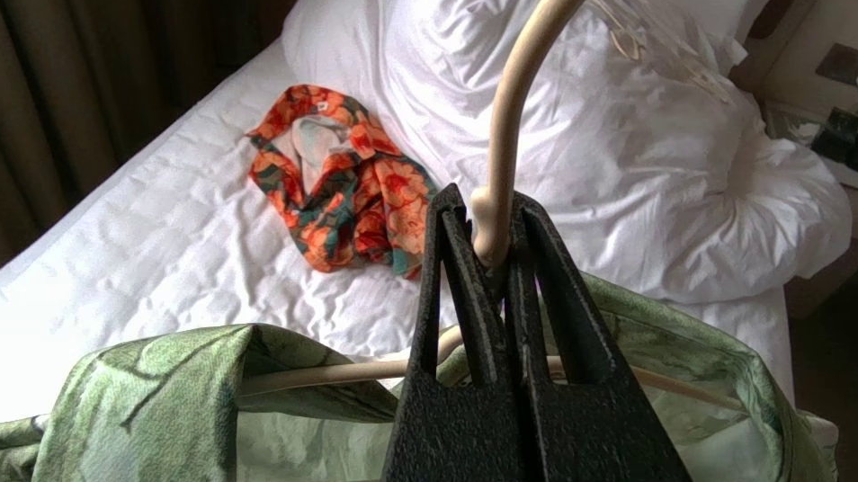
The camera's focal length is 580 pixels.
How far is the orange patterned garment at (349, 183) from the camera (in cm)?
94.8
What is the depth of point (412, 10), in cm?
93.4
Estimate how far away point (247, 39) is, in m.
2.005
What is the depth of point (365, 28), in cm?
106.9
